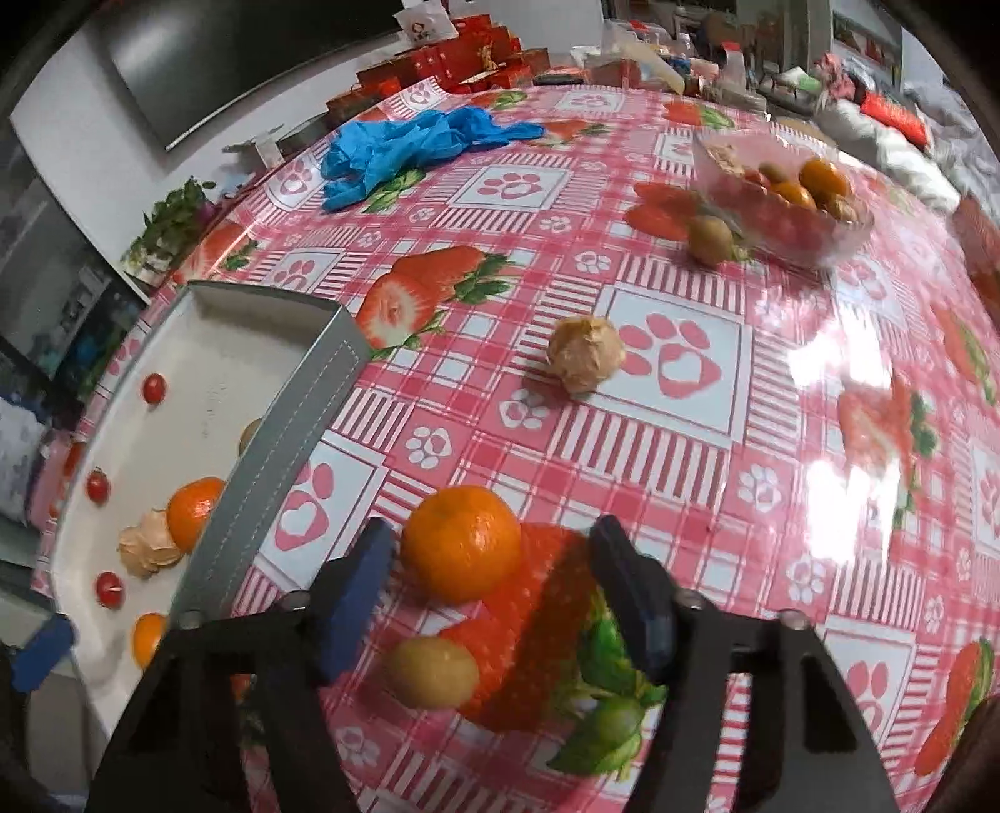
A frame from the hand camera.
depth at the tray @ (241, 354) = 206 millimetres
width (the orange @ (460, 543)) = 34 millimetres
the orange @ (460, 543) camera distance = 101 millimetres
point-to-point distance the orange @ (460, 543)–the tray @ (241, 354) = 200 millimetres
